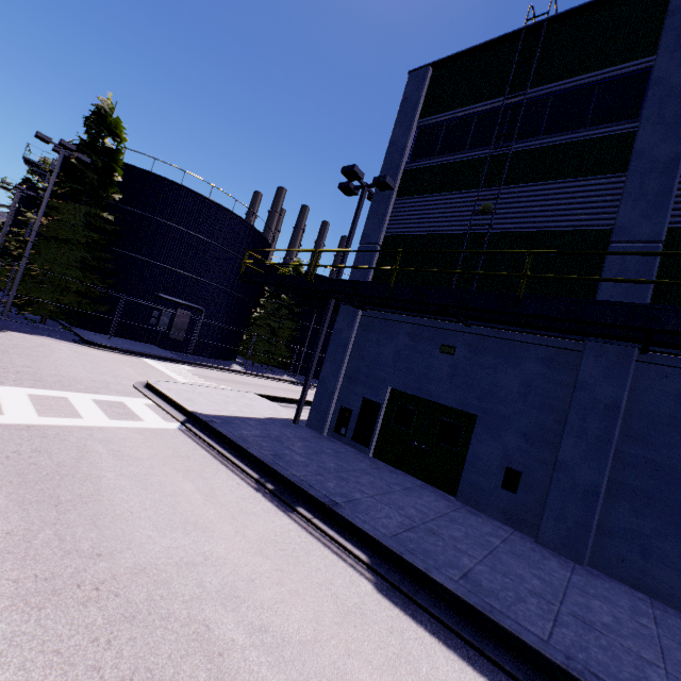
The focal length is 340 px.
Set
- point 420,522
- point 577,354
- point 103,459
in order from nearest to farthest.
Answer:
1. point 103,459
2. point 420,522
3. point 577,354

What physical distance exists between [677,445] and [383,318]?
805 cm

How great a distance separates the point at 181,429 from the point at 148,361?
11795 mm

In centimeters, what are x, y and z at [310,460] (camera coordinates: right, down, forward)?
(-82, 322, 916)

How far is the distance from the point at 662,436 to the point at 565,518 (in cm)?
268

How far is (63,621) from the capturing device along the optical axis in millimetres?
3168

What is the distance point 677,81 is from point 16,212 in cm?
5659

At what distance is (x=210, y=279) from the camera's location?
90.9 feet

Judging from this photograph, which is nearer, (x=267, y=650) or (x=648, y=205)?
(x=267, y=650)

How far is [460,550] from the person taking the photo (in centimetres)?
641

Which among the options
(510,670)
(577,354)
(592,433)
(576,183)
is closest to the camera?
(510,670)

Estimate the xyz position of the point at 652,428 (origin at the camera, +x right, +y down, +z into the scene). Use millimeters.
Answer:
(6707, 1885, 7312)

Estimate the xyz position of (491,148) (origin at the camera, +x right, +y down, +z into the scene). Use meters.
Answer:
(4.84, -6.17, 10.94)

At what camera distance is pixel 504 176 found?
10461 millimetres

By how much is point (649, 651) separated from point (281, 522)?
5.79 m

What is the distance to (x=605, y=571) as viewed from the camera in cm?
725

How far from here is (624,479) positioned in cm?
741

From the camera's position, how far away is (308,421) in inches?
515

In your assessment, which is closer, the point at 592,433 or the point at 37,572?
the point at 37,572

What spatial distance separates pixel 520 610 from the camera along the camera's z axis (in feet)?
16.5

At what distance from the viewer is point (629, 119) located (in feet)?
29.6

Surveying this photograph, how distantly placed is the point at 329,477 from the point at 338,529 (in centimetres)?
204

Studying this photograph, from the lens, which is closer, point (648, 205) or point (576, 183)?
point (648, 205)
